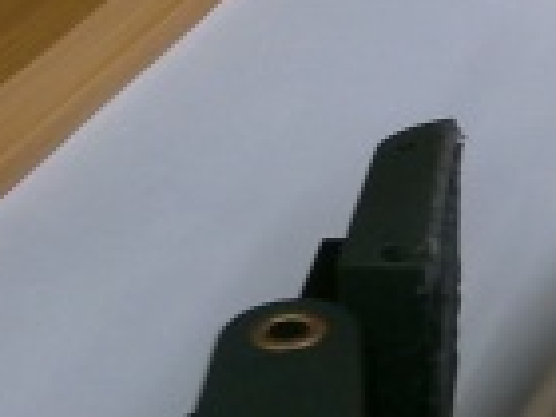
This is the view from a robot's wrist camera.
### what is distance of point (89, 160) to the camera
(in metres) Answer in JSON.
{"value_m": 0.242}

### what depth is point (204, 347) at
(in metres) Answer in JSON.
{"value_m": 0.208}

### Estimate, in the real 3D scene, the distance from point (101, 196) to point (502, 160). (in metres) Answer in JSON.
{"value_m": 0.103}

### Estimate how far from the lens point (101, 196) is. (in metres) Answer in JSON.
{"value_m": 0.235}

